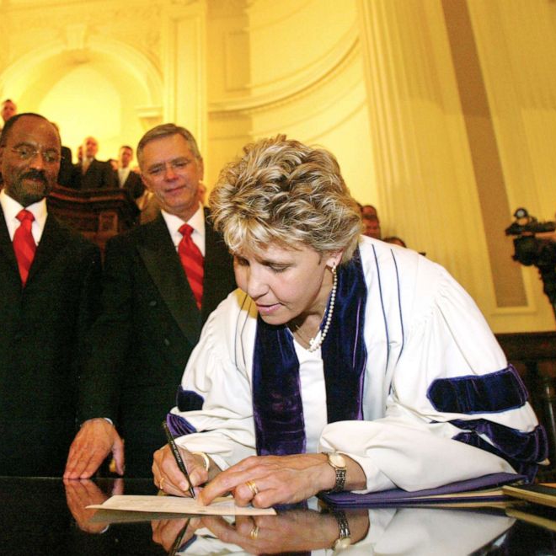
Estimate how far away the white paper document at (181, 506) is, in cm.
87.8
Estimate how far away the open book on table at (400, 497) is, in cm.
97.9
